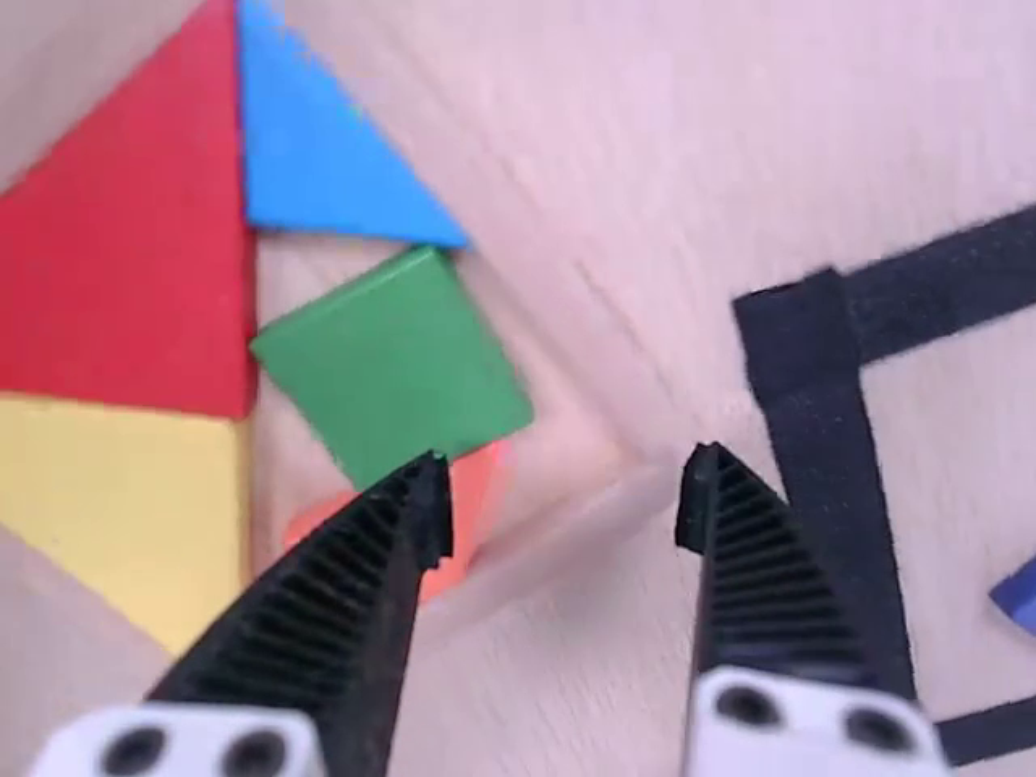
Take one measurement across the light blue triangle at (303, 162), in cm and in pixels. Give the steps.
Physical size ≈ 2.4 cm
Opposite edges: (247, 209), (363, 113)
Apparent size = √((363 - 247)² + (209 - 113)²) = 151 px
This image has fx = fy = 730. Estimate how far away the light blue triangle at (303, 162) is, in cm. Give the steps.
Depth = focal length · physical size / apparent size = 730 · 2.4 / 151 = 11.6 cm
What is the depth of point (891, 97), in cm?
11.7
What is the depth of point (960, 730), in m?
0.176
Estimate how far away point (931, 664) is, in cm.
16.7
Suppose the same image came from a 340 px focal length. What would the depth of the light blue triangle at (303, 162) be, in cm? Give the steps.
Depth = focal length · physical size / apparent size = 340 · 2.4 / 151 = 5.4 cm
